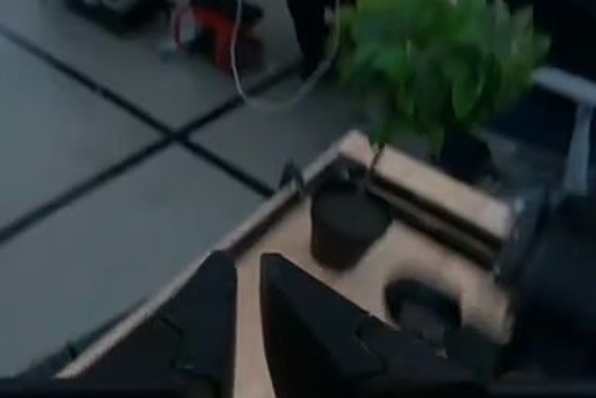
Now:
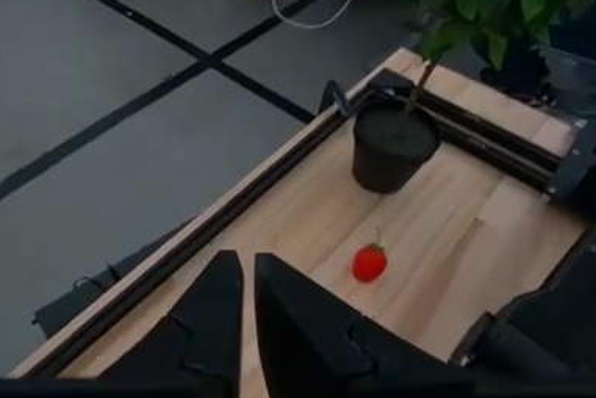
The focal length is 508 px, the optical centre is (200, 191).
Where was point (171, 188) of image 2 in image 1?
[134, 262]
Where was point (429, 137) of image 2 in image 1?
[381, 217]
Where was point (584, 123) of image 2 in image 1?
[521, 206]
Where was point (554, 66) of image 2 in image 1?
[495, 150]
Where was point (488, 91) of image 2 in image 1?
[435, 174]
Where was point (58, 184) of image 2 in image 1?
[19, 256]
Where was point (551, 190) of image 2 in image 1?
[496, 270]
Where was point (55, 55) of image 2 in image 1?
[23, 128]
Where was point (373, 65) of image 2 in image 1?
[329, 147]
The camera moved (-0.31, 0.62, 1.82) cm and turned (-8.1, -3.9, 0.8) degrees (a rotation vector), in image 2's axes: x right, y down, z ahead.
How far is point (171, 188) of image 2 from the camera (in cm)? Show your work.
In image 1: (134, 262)
Lens distortion: small
Without the rotation = (134, 262) rotated by (8.1, 3.9, -0.8) degrees = (170, 190)
Disparity in y = 190 - 188 = 2 px, too small to triangulate
Estimated depth ≈ 190.6 cm
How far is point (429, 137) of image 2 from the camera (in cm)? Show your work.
In image 1: (381, 217)
Lens distortion: small
Without the rotation = (381, 217) rotated by (8.1, 3.9, -0.8) degrees = (422, 142)
Disparity in x = 422 - 429 = -7 px, too small to triangulate
Estimated depth ≈ 72.0 cm
